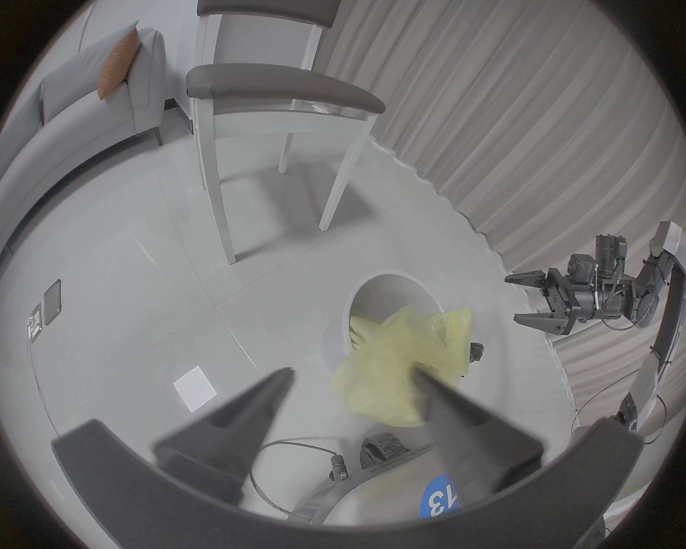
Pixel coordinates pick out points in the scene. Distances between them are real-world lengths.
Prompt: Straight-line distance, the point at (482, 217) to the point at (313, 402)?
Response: 143.8 cm

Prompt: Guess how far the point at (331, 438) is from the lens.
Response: 35.9 cm

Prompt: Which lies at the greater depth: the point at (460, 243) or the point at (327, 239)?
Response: The point at (460, 243)

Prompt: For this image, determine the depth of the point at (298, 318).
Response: 48.4 cm

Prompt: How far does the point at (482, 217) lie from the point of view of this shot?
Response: 108.3 cm

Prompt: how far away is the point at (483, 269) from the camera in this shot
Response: 97.3 cm

